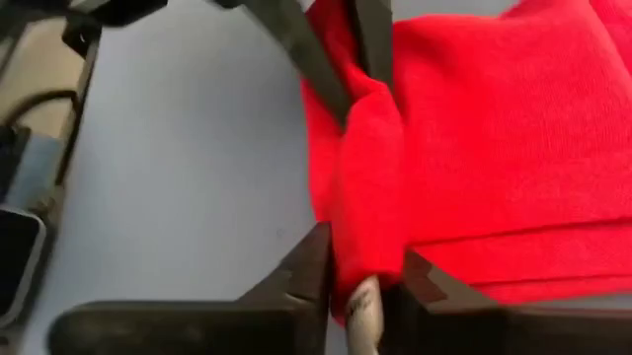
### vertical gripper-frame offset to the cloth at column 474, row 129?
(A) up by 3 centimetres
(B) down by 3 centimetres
(A) up by 3 centimetres

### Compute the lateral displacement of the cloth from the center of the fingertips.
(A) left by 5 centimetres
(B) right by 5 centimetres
(B) right by 5 centimetres

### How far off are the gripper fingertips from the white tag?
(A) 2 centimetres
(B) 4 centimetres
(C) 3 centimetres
(B) 4 centimetres

